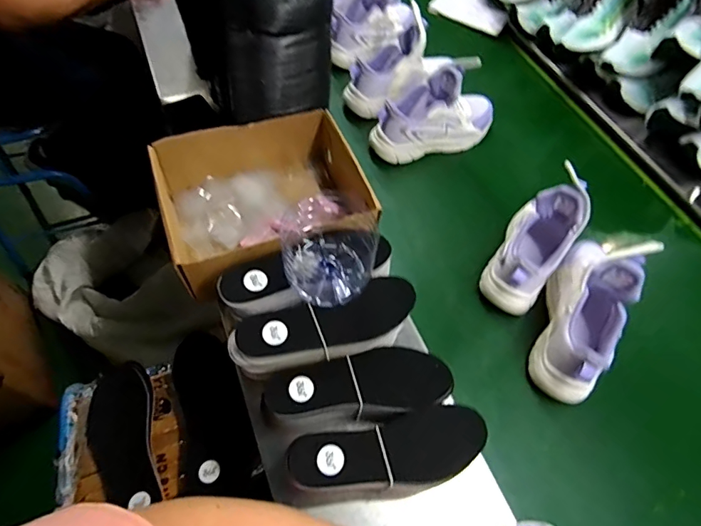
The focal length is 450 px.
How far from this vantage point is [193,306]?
122.4cm

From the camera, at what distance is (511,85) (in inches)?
38.45

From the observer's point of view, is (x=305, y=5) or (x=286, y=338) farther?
(x=305, y=5)

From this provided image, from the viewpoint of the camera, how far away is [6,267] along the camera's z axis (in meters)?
1.524

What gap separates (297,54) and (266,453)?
1.786ft

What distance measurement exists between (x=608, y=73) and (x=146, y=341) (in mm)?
1258

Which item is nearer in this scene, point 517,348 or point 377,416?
point 377,416

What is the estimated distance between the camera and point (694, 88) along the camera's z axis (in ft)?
2.345

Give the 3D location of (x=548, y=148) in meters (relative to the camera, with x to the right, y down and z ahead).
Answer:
(0.415, -0.239, 0.924)

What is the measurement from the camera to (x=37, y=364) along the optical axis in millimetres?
1308

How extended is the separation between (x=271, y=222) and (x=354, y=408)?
315 millimetres

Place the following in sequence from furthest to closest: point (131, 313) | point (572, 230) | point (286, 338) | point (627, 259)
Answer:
point (131, 313), point (572, 230), point (627, 259), point (286, 338)

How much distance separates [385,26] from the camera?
3.116 feet

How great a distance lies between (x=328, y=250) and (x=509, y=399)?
311 mm

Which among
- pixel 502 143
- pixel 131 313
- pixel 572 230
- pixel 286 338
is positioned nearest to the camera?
pixel 286 338

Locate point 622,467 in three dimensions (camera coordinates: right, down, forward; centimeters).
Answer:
(34.6, 26.1, 56.1)

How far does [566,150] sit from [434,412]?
68.0 centimetres

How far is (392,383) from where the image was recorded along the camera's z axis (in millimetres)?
521

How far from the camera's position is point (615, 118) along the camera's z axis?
92.4 centimetres

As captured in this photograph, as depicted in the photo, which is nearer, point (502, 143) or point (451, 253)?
point (451, 253)

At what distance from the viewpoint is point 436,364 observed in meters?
0.536

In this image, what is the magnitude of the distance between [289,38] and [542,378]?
590 mm

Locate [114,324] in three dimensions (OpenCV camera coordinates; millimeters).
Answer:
(-617, 161, 1174)
